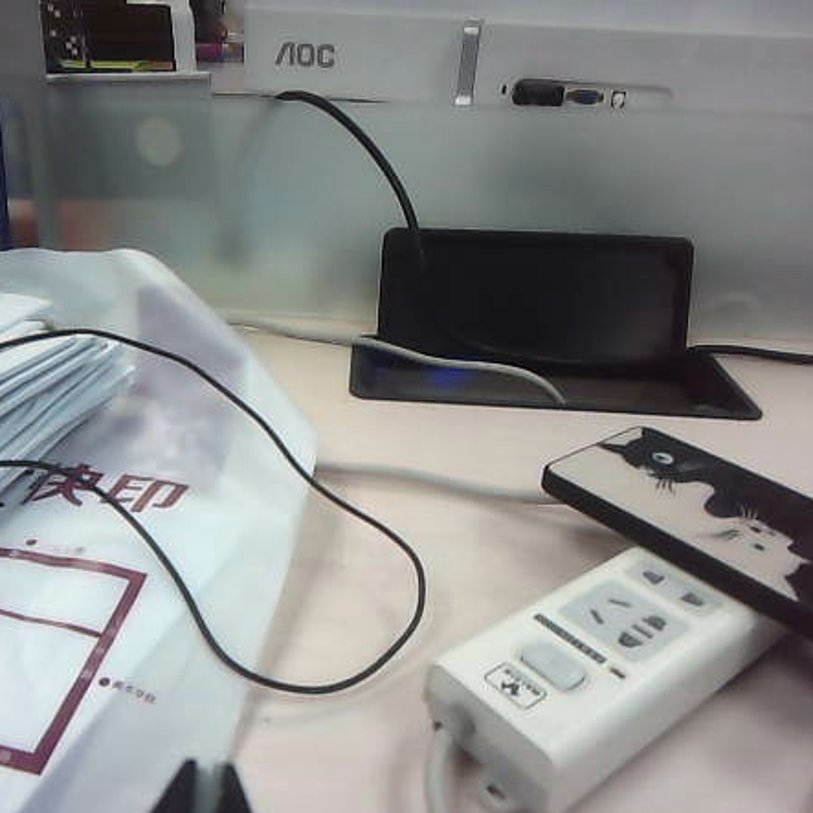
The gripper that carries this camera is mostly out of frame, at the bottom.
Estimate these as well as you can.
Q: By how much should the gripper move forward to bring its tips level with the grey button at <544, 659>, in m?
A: Approximately 0.154 m.
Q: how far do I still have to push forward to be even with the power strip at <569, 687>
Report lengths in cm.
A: 14.2 cm.
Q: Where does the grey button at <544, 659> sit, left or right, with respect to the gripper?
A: Right, no doubt.
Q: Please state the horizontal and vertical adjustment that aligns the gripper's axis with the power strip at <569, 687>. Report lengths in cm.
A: Move the gripper 10.2 cm right and 12.8 cm down.
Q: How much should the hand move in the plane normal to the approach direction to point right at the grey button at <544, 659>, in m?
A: To line the gripper up with the grey button at <544, 659> in its own frame, it should move 0.096 m right and 0.127 m down.
